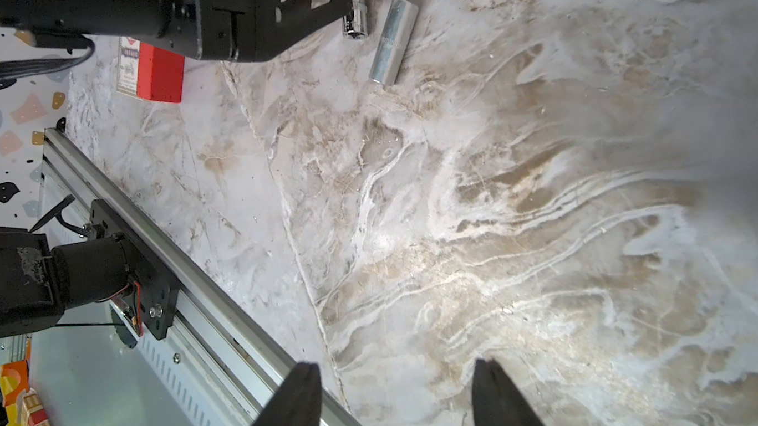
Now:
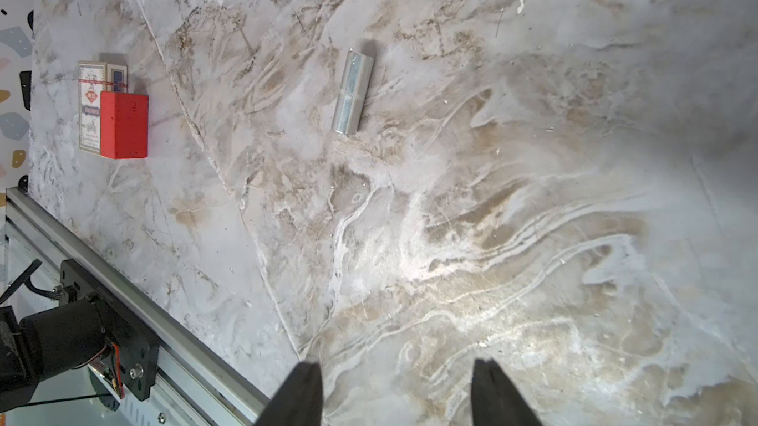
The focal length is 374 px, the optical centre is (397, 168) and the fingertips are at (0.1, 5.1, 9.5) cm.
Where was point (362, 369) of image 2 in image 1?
[379, 326]
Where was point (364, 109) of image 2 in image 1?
[403, 61]
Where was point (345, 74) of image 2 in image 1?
[387, 21]
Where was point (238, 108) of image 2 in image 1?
[274, 56]
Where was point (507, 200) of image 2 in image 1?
[548, 163]
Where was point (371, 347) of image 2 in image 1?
[389, 304]
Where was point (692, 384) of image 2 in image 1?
[735, 369]
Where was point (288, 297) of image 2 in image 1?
[309, 249]
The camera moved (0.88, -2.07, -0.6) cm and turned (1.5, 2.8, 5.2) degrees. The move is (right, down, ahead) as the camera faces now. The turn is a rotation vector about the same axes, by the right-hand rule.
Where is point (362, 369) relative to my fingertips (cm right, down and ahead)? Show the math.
In image 1: (379, 326)
Lens distortion: small, but non-square pixels can throw off triangulation
Estimated depth: about 25.8 cm
Right of the camera: about -2.4 cm
Down from the camera: about 13.0 cm
Offset = (right, down, depth) - fingertips = (-2.4, 13.0, 25.8) - (0.1, 5.1, 9.5) = (-2.5, 7.9, 16.3) cm
Is that point where the fingertips would close? no
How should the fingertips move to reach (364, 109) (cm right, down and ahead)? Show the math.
In image 1: (403, 61)
Lens distortion: small, but non-square pixels can throw off triangulation
Estimated depth: about 24.6 cm
Right of the camera: about -2.2 cm
Down from the camera: about -3.6 cm
Offset = (right, down, depth) - fingertips = (-2.2, -3.6, 24.6) - (0.1, 5.1, 9.5) = (-2.3, -8.7, 15.1) cm
Is that point where the fingertips would close? no
